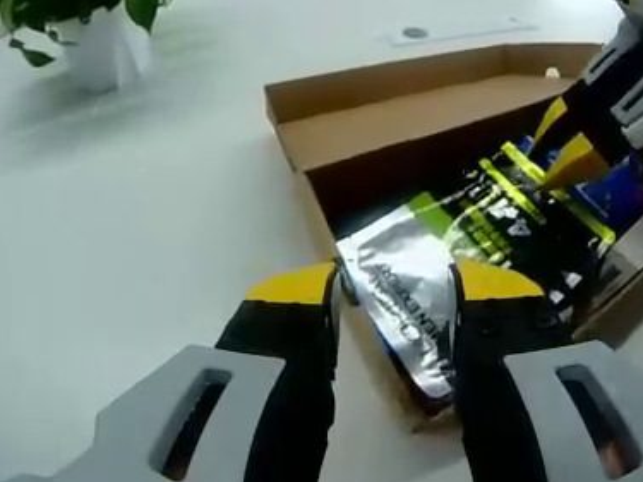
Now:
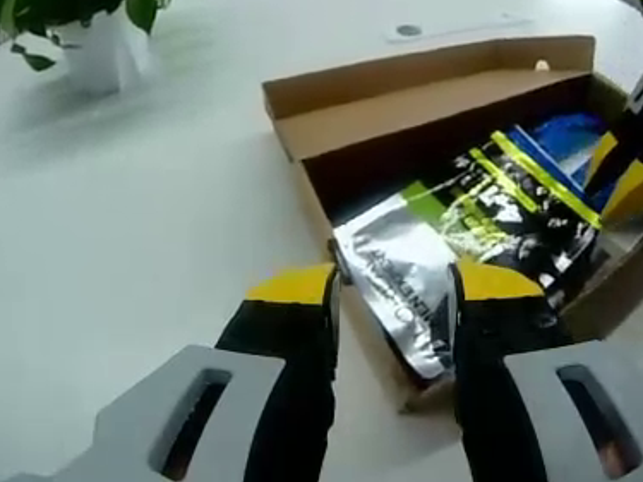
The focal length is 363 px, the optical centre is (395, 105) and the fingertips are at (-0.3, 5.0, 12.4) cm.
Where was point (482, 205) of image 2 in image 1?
[491, 218]
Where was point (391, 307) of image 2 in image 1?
[397, 324]
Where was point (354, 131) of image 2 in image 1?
[360, 139]
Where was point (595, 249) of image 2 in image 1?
[606, 265]
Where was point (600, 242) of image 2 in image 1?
[611, 258]
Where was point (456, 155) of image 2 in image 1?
[465, 165]
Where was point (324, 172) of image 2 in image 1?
[328, 183]
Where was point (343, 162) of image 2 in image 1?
[348, 172]
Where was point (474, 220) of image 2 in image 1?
[482, 234]
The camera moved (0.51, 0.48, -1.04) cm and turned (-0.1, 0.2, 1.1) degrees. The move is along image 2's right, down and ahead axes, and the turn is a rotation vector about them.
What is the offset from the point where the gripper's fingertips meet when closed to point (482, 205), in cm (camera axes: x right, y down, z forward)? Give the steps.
In image 1: (491, 218)
Lens distortion: too large to triangulate
Estimated depth ≈ 24.0 cm
Right of the camera ≈ 6.0 cm
Down from the camera ≈ 6.9 cm
Offset = (right, down, depth) − fingertips = (6.0, 6.9, 24.0) − (-0.3, 5.0, 12.4) = (6.3, 1.9, 11.6) cm
Is that point where the fingertips would close? no
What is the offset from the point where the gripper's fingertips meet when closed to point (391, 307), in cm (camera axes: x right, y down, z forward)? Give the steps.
In image 1: (397, 324)
Lens distortion: too large to triangulate
Estimated depth ≈ 19.3 cm
Right of the camera ≈ -0.2 cm
Down from the camera ≈ 12.1 cm
Offset = (right, down, depth) − fingertips = (-0.2, 12.1, 19.3) − (-0.3, 5.0, 12.4) = (0.1, 7.1, 6.9) cm
Is that point where the fingertips would close? no
